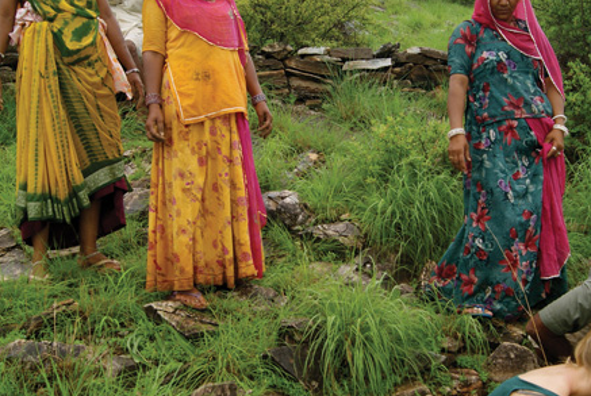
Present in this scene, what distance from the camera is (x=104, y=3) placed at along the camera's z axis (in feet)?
12.6

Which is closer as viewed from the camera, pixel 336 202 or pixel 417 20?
pixel 336 202

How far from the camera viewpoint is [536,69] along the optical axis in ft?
12.1

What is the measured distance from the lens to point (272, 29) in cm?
749

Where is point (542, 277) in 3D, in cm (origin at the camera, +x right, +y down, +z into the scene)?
(130, 42, 361)

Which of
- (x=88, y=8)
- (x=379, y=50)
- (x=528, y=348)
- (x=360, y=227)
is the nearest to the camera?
(x=528, y=348)

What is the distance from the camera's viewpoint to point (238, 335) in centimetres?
329

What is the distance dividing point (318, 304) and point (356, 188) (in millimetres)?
1612

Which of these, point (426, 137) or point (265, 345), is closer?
point (265, 345)

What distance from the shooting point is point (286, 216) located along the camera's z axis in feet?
14.8

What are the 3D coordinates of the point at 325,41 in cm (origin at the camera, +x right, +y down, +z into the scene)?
(33, -171, 767)

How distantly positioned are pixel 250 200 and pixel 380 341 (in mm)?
1066

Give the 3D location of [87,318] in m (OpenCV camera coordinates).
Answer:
(-0.97, 0.57, 3.42)

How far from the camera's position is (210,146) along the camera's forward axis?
359 cm

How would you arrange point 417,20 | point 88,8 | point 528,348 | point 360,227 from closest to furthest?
point 528,348, point 88,8, point 360,227, point 417,20

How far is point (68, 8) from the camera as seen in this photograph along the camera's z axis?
3.67 m

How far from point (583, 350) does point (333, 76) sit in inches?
187

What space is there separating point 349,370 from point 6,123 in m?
4.41

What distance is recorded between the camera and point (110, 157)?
3.80 m

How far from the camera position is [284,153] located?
5.61 metres

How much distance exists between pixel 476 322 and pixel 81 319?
1.91 meters

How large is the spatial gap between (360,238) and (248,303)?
3.45ft
